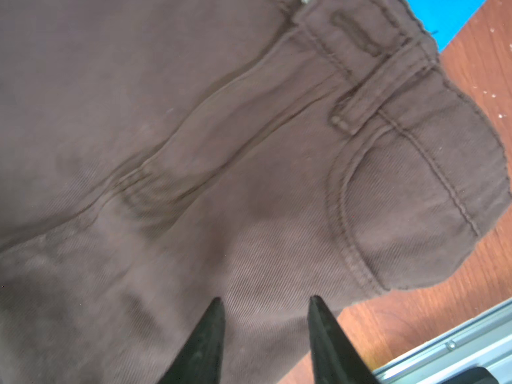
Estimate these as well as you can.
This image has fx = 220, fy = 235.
Question: Suppose the picture is rotated 180 degrees. Which side of the gripper would the waistband at (x=391, y=67) then be on, right or left? Format: JSON
Answer: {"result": "left"}

Question: Trimming the image from the top edge downward, which of the waistband at (x=391, y=67) or the pocket at (x=409, y=212) stays visible longer? Format: JSON
Answer: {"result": "the pocket"}

Question: If this photo were cut into a left photo and a right photo, which one, left or right, would the waistband at (x=391, y=67) mostly fit into? Format: JSON
Answer: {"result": "right"}

